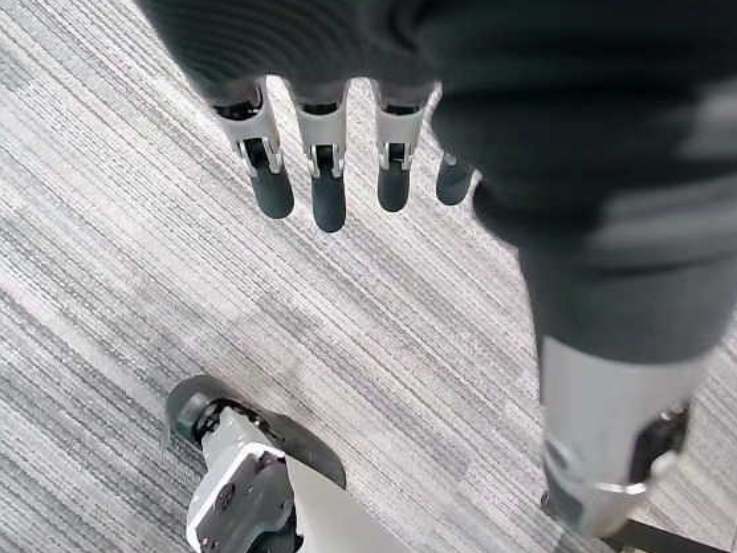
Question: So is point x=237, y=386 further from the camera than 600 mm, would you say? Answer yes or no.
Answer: no

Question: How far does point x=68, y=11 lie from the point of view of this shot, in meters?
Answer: 0.43 m

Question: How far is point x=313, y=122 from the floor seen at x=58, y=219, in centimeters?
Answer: 40 cm

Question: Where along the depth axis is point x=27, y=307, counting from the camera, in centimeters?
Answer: 37 cm

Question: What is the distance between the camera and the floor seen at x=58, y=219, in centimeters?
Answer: 39 cm

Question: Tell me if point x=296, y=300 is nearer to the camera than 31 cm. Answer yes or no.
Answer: no

